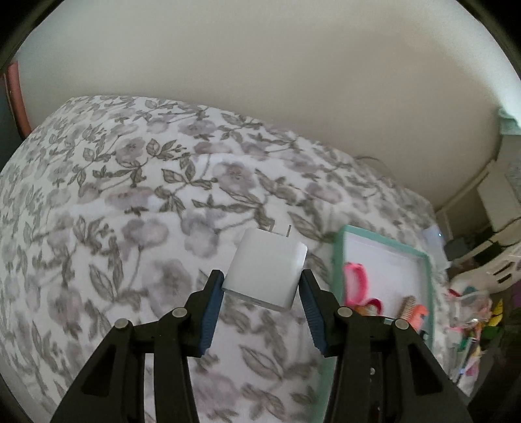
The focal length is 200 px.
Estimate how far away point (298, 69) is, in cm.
31.5
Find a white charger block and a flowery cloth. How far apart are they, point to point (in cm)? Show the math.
White charger block: pixel (264, 270), depth ~ 10.4 cm
Flowery cloth: pixel (125, 197), depth ~ 24.1 cm
Offset in the image plane ~ 20.5 cm
Depth offset = 24.1 - 10.4 = 13.7 cm
Straight-line distance = sqrt(offset in the image plane**2 + depth offset**2) = sqrt(20.5**2 + 13.7**2) = 24.7 cm
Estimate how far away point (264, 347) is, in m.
0.197
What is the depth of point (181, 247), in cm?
23.2
